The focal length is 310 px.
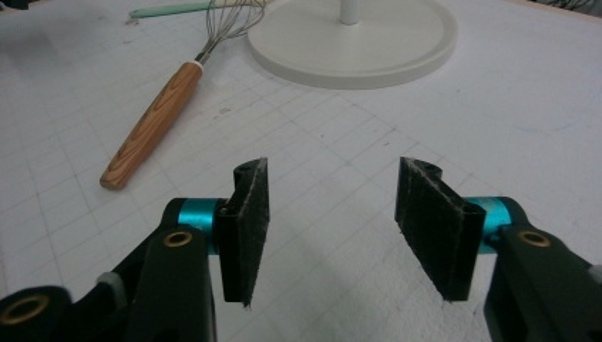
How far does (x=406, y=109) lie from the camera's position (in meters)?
0.23

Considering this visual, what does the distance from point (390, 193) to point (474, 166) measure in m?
0.06

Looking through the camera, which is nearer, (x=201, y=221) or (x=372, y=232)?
(x=201, y=221)

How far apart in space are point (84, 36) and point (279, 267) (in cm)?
37.6

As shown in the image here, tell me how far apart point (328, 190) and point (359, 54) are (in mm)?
144

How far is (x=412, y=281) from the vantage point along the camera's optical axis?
0.15 m

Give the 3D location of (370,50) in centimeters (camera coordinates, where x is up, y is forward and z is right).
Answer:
(10.7, 27.3, 6.2)

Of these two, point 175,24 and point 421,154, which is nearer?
point 421,154

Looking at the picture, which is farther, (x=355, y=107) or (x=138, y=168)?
(x=355, y=107)

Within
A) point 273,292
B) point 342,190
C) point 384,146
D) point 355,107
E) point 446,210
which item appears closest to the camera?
point 446,210

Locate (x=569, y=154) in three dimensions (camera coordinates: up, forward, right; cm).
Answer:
(1.0, 19.4, 17.1)

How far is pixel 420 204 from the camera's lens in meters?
0.09

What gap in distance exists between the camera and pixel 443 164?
19.5 cm

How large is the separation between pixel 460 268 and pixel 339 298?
83 millimetres

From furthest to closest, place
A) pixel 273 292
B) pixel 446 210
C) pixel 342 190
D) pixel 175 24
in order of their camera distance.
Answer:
pixel 175 24
pixel 342 190
pixel 273 292
pixel 446 210

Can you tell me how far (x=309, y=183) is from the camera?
0.631ft

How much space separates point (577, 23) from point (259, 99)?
12.82 inches

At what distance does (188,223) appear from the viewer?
0.08 meters

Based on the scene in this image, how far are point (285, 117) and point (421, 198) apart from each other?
16.2 cm

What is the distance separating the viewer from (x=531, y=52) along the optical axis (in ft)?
0.91

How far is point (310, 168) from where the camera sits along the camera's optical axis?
0.20m

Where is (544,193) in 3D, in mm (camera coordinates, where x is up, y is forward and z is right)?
(-13, 176, 140)

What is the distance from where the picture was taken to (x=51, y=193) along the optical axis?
200mm
